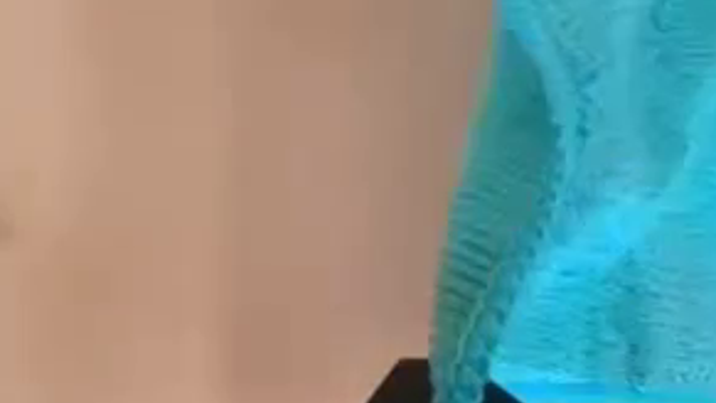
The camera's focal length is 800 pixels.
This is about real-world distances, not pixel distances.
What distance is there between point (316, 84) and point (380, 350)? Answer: About 4.0 inches.
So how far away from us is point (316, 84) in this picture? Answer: About 11.8 inches.
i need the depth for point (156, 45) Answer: About 11.9 inches.
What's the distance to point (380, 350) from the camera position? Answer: About 11.4 inches.
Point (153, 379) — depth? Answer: About 11.5 inches.
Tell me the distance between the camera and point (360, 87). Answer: About 11.8 inches.
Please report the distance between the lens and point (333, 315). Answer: About 11.5 inches.
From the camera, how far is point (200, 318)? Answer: About 11.5 inches.
